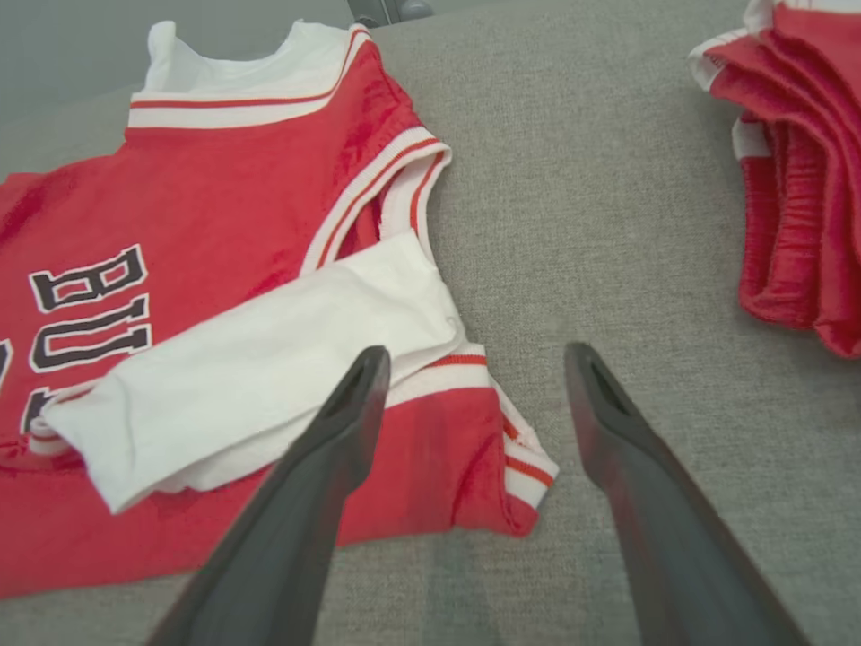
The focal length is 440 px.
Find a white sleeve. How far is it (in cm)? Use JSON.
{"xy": [195, 414], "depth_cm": 13.8}
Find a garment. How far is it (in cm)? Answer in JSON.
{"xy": [274, 167], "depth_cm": 21.6}
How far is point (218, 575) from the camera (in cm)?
5.7
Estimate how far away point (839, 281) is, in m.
0.118
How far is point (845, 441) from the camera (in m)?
0.132
